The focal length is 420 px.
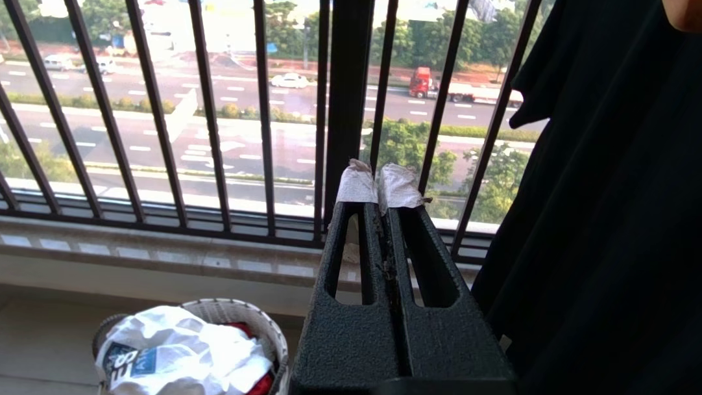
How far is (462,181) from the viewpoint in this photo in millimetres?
1079

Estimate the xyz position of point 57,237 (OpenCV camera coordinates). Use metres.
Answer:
(-0.842, 0.114, 1.189)

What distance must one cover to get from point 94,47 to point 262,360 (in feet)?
2.527

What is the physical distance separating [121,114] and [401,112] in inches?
26.49

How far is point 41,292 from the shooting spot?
1.315 m

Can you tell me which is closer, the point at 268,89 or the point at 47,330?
the point at 268,89

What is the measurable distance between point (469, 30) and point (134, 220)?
0.999m

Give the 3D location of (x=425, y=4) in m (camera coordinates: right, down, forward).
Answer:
(0.140, -0.363, 0.791)

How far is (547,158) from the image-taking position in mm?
529

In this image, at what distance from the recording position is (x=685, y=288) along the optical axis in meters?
0.381

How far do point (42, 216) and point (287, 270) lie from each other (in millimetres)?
728

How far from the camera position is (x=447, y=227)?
3.917 feet

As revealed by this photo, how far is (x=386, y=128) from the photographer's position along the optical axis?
98.3 centimetres

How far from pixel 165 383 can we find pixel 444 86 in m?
0.785

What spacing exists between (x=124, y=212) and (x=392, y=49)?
880 mm

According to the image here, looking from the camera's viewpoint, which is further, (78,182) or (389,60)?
(78,182)

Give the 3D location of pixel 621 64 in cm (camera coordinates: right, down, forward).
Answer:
(26.0, -12.8, 40.9)

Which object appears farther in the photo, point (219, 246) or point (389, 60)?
point (219, 246)

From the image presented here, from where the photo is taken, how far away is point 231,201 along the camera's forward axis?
1183 mm

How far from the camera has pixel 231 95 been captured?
95.2 cm

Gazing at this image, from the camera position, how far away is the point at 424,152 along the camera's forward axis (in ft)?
3.353
